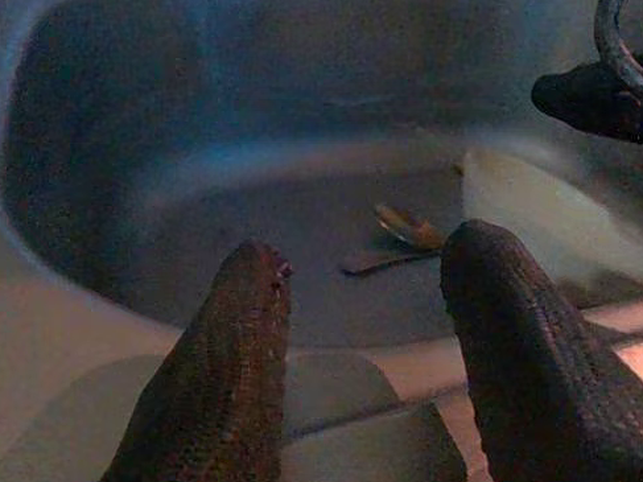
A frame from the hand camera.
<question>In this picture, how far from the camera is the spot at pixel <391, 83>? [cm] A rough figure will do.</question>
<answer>50 cm</answer>
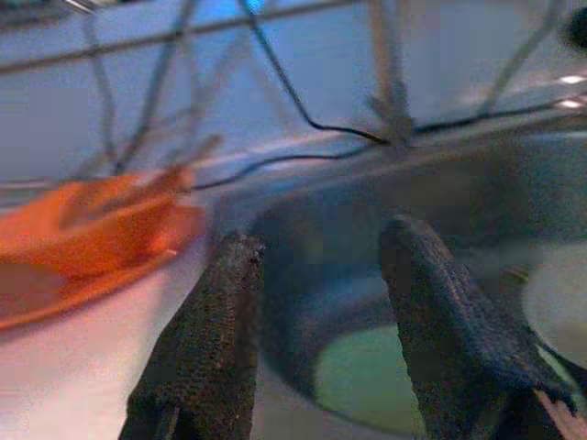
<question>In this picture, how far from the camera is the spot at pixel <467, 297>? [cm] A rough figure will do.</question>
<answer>7 cm</answer>
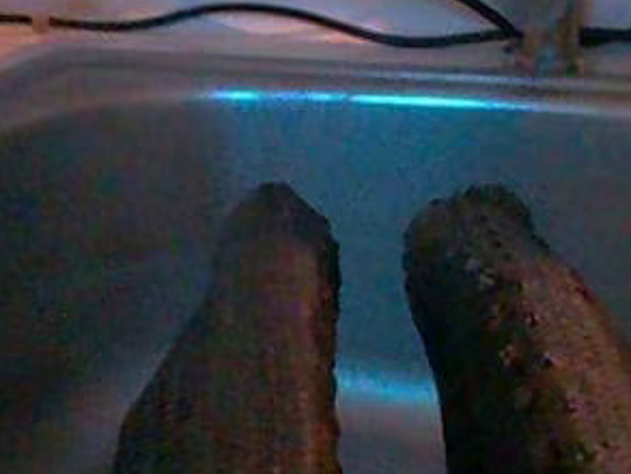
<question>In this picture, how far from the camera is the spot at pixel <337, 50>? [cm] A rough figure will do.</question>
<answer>46 cm</answer>
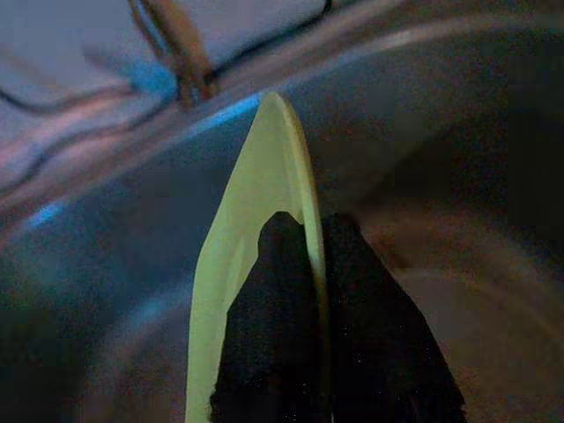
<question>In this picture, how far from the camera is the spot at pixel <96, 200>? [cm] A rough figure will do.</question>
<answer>34 cm</answer>
